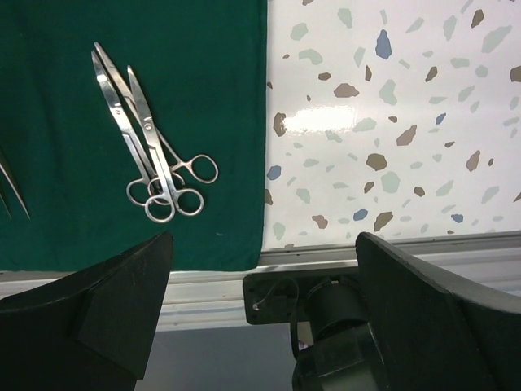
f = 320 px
To reach the scissors at <111, 68>, the hand has to go left.
From the look of it, the scissors at <111, 68> are 9.8 in from the camera.
